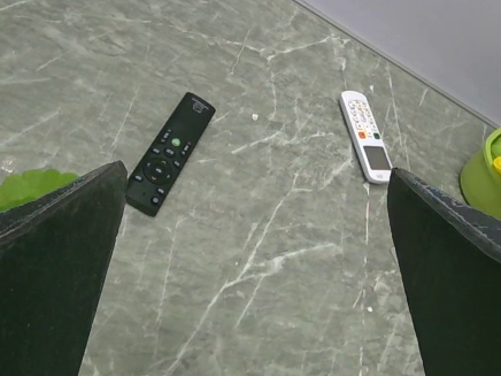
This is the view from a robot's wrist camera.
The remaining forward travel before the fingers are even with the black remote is 0.149 meters.
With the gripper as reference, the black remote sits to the left.
